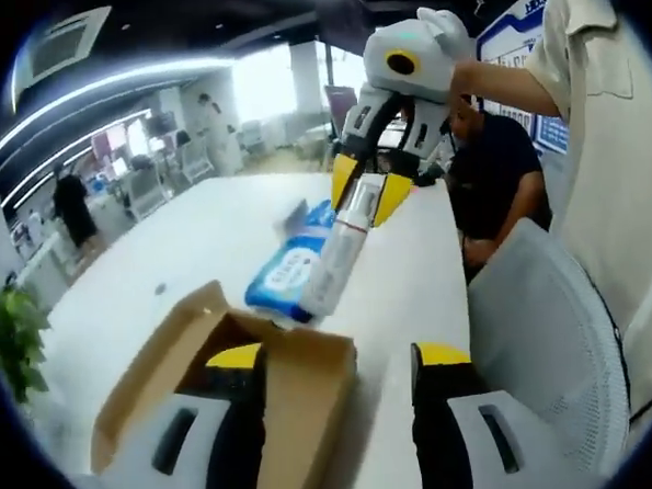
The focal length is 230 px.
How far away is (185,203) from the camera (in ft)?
2.827

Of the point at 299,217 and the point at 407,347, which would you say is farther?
the point at 299,217

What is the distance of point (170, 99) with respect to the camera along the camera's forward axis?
3934mm

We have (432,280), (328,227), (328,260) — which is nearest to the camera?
(328,260)

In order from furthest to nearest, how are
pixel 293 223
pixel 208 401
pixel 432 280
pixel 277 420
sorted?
pixel 293 223, pixel 432 280, pixel 277 420, pixel 208 401

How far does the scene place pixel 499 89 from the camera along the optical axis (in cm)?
18.8

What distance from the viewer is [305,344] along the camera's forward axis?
237 mm

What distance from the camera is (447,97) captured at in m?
0.147

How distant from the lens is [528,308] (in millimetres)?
205

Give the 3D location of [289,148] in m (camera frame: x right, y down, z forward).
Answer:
(-0.824, -2.125, 4.811)

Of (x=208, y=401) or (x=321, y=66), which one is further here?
(x=321, y=66)

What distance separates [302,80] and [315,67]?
0.395m

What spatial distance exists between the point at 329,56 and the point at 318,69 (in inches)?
161.36

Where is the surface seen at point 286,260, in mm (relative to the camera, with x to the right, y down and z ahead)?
(-69, 27, 399)

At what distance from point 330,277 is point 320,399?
0.164 metres

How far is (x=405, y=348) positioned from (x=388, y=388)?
64 mm

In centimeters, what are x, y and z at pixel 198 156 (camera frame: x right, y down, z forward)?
(-174.9, -119.0, 265.6)

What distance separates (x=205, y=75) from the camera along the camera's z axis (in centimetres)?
407.7

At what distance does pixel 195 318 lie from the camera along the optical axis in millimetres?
327

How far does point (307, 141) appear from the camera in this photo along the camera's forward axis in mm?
2469

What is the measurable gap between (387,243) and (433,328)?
0.708ft

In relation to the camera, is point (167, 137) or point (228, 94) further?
point (228, 94)

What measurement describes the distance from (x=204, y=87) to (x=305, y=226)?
20.666 feet
